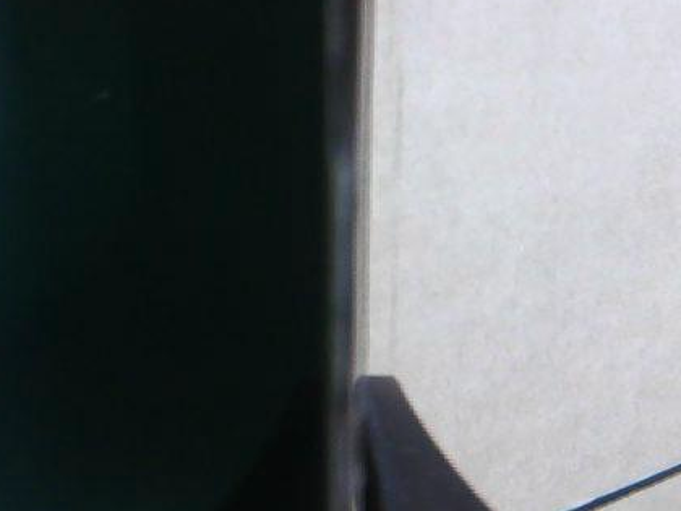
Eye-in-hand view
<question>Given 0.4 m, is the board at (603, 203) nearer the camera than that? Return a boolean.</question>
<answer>True</answer>
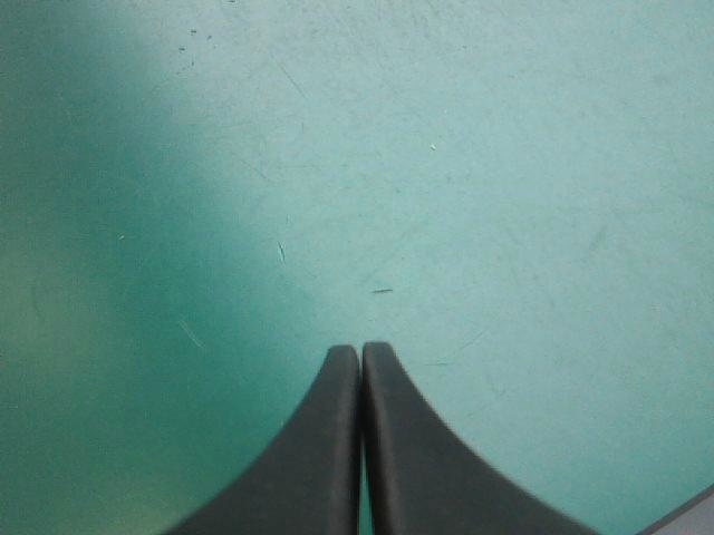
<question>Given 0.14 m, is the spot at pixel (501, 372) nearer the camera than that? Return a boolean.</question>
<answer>False</answer>
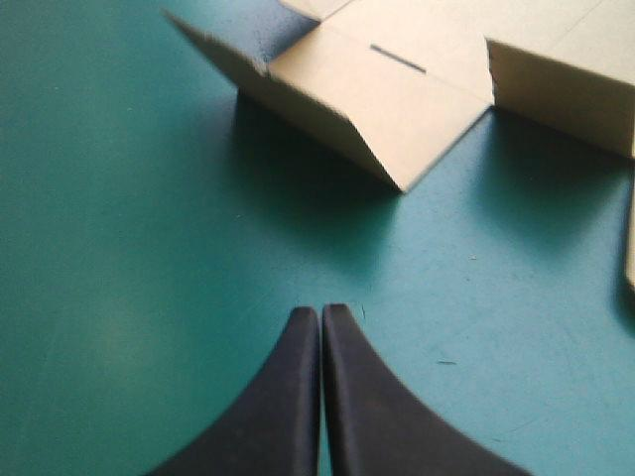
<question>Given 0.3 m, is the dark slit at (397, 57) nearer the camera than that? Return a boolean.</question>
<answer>False</answer>
